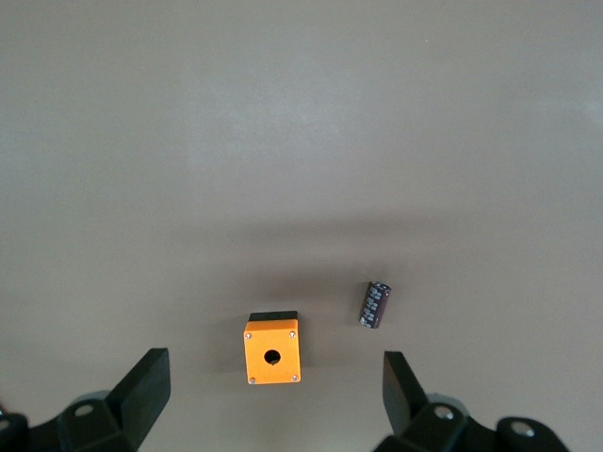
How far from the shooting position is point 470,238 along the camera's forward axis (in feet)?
1.754

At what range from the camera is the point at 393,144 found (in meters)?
0.509

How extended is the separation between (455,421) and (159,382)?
0.108m

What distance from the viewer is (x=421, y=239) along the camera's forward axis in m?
0.534

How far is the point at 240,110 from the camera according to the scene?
49.8 cm

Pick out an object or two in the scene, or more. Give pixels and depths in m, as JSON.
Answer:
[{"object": "block", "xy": [272, 339], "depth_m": 0.491}]

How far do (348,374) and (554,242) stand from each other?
1.212 feet

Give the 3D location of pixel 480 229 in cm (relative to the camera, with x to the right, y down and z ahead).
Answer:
(26.0, 0.3, 53.2)

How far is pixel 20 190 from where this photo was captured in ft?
1.680

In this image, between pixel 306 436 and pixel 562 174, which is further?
pixel 306 436

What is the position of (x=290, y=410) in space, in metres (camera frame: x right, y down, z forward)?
(-0.021, 0.292, 0.580)

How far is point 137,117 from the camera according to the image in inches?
19.57

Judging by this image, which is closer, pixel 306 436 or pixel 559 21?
pixel 559 21

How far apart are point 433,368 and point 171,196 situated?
0.478 meters

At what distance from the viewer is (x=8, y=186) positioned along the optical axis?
20.11 inches

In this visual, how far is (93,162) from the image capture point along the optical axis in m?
0.507

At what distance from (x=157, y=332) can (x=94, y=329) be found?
96 mm
